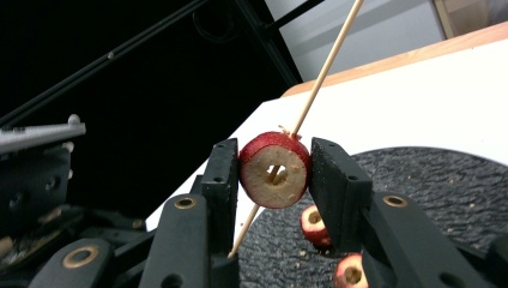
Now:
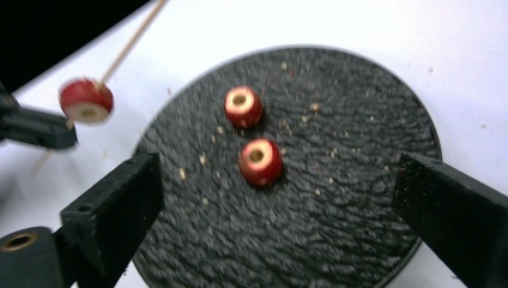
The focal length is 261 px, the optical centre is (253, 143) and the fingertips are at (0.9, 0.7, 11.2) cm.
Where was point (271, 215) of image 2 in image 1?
out of view
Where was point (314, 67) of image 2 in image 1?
[380, 169]
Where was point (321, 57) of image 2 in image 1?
[383, 157]
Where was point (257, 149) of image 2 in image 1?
[352, 267]
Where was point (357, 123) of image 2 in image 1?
[456, 214]
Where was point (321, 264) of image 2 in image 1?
out of view
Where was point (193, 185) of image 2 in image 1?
out of view
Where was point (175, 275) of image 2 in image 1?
out of view
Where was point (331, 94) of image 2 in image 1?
[409, 191]
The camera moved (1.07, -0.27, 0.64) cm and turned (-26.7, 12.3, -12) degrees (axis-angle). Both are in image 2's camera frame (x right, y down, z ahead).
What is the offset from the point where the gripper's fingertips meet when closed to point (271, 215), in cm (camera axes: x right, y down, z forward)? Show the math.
In image 1: out of view, so can't triangulate
Estimated depth: about 15.8 cm
Right of the camera = (x - centre x) * depth / focal length = (271 - 253) * 15.8 / 261 = 1.1 cm
Down from the camera = (y - centre y) * depth / focal length = (215 - 143) * 15.8 / 261 = 4.4 cm
Offset = (right, down, depth) - fingertips = (1.1, 4.4, 15.8) - (0.9, 0.7, 11.2) = (0.2, 3.7, 4.6) cm
Between the fingers? no
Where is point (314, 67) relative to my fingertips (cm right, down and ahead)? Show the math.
In image 1: (380, 169)
Lens distortion: small
Without the rotation = (380, 169) rotated by (26.7, -12.3, 12) degrees = (325, 66)
Parallax in x = 325 - 314 = 11 px
Pixels from centre = 325 - 253 = 72 px
Depth = (focal length * move right - pixels from centre * move ahead) / parallax = (261 * 1.07 - 72 * 0.64) / 11 = (279.27 - 46.08) / 11 = 233.19 / 11 = 21.2 cm
Right of the camera = (x - centre x) * depth / focal length = (314 - 253) * 21.2 / 261 = 5.0 cm
Down from the camera = (y - centre y) * depth / focal length = (67 - 143) * 21.2 / 261 = -6.2 cm
Offset = (right, down, depth) - fingertips = (5.0, -6.2, 21.2) - (0.9, 0.7, 11.2) = (4.1, -6.9, 10.0) cm
Between the fingers? no
